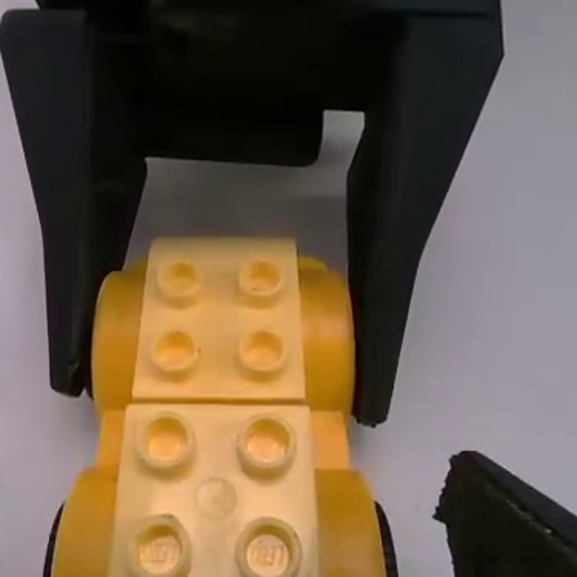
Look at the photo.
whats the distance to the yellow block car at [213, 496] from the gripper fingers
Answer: I estimate 2 millimeters.
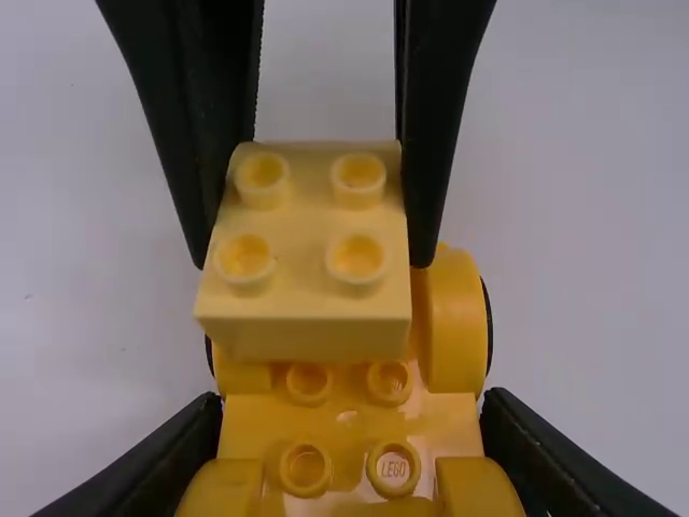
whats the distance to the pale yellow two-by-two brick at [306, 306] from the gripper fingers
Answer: I estimate 44 millimeters.
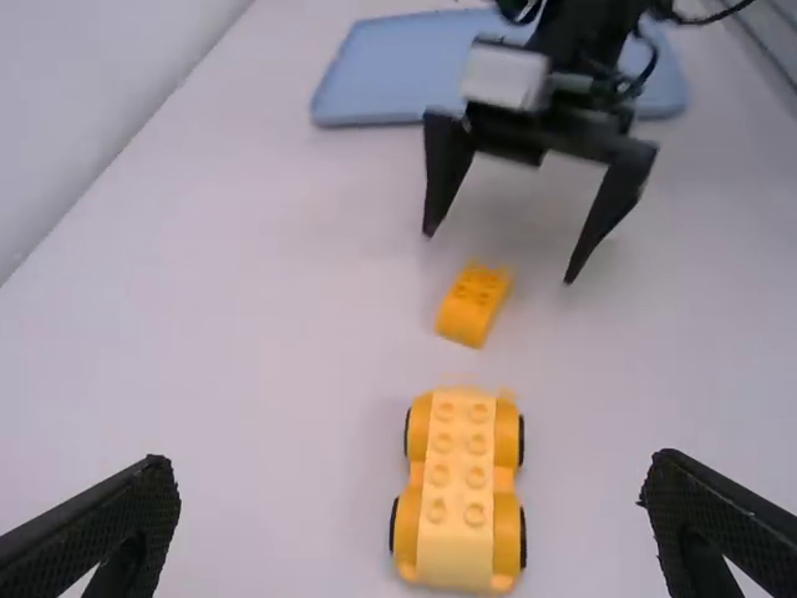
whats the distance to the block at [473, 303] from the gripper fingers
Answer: I estimate 217 millimeters.
